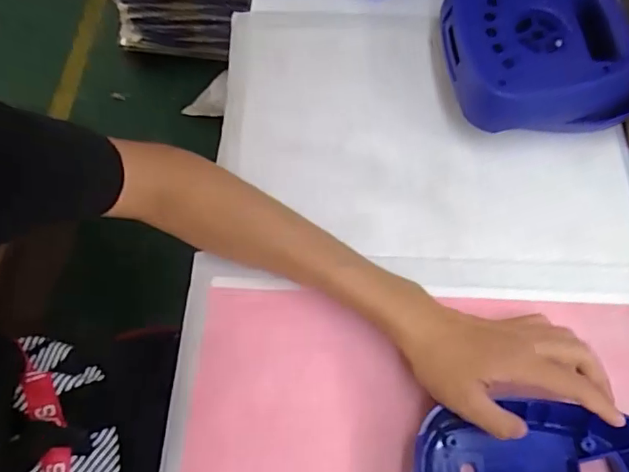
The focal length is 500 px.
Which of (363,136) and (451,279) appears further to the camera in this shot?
(363,136)

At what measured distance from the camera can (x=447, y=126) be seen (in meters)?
0.444

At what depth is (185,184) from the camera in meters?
0.387

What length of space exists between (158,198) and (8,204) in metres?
0.091

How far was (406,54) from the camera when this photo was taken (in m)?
0.496

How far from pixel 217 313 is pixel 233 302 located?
0.015 meters

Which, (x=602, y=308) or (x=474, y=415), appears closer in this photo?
(x=474, y=415)

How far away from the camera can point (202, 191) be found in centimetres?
39.1

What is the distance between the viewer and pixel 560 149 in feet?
1.415

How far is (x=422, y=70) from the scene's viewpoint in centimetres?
48.0

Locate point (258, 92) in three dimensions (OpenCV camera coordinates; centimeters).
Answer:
(-5.3, -14.4, 49.8)

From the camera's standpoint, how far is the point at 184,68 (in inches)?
56.11

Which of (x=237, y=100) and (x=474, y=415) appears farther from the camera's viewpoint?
(x=237, y=100)

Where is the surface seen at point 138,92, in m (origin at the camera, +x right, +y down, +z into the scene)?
(-0.493, -0.418, 1.483)

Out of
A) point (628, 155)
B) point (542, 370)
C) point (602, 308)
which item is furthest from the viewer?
point (628, 155)

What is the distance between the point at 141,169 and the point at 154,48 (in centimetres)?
112.8

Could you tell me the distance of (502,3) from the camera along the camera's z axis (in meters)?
0.442

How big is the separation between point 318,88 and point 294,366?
0.870 ft

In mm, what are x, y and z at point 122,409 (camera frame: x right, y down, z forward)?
(-165, 152, 480)

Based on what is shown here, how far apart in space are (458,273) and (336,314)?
11.1 cm

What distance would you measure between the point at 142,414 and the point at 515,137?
41.7 centimetres

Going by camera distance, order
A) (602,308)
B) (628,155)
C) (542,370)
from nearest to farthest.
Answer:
(542,370) < (602,308) < (628,155)

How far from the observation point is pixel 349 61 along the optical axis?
0.500m
